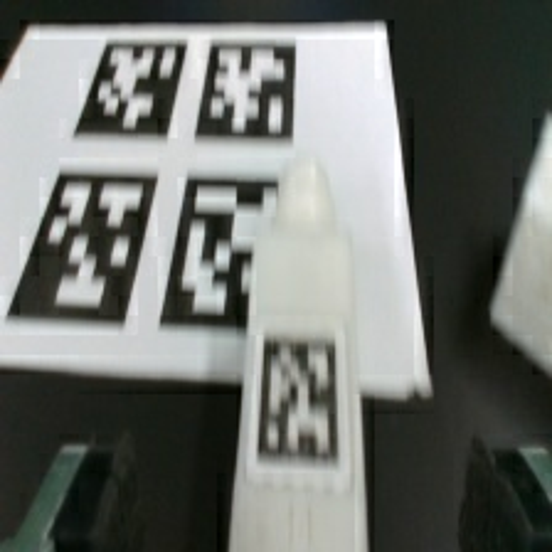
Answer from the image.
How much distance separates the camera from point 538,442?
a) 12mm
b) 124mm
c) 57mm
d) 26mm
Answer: b
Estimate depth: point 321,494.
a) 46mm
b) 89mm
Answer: b
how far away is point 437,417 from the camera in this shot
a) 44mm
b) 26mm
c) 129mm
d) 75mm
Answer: c
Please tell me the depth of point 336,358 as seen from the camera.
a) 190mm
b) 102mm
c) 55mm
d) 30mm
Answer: b
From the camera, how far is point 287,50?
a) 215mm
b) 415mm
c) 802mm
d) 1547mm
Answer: a
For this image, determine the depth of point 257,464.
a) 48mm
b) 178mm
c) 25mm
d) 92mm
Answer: d
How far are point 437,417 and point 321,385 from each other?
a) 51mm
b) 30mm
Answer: a
